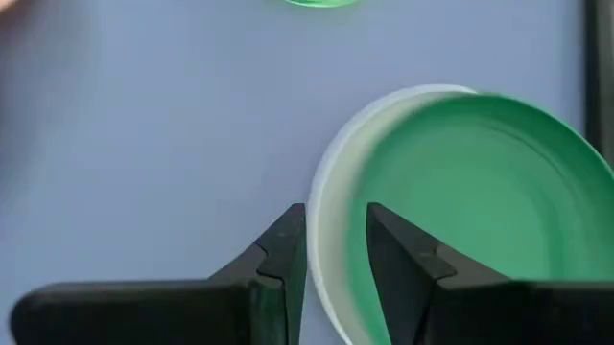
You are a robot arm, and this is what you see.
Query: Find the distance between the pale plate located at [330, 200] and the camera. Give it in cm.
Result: 26.0 cm.
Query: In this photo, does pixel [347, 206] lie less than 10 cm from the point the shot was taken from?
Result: No.
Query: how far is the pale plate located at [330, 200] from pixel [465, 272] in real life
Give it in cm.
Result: 19.8 cm.
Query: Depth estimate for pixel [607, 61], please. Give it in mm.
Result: 332 mm.
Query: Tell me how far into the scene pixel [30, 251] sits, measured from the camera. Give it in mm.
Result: 232 mm.
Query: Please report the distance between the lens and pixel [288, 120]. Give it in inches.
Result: 11.0 in.
